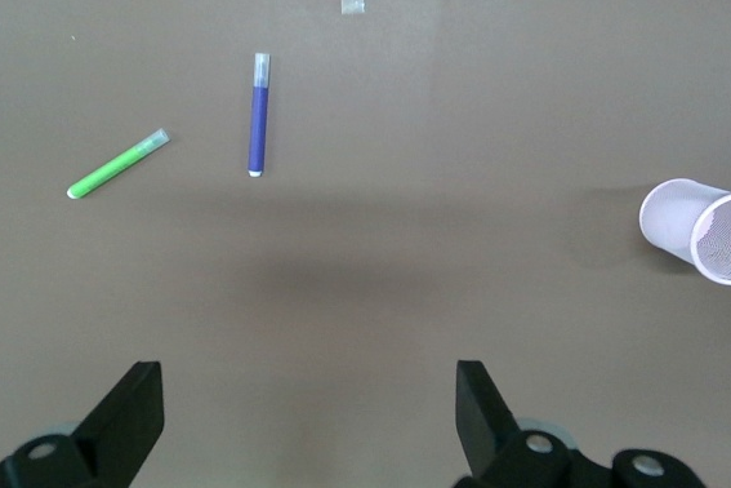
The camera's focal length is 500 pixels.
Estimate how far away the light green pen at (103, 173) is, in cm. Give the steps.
True span ~ 13.5 cm
Opposite edges: (68, 196), (166, 134)
Span in the image = sqrt((166 - 68)**2 + (196 - 134)**2) = 116 px
Depth = focal length * true span / span in the image = 500 * 13.5 / 116 = 58.2 cm
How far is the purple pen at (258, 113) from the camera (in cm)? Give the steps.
True span ~ 13.0 cm
Opposite edges: (255, 176), (262, 55)
Span in the image = sqrt((262 - 255)**2 + (176 - 55)**2) = 121 px
Depth = focal length * true span / span in the image = 500 * 13.0 / 121 = 53.7 cm
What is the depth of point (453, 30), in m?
0.523
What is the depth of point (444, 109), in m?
0.538
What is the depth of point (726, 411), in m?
0.593
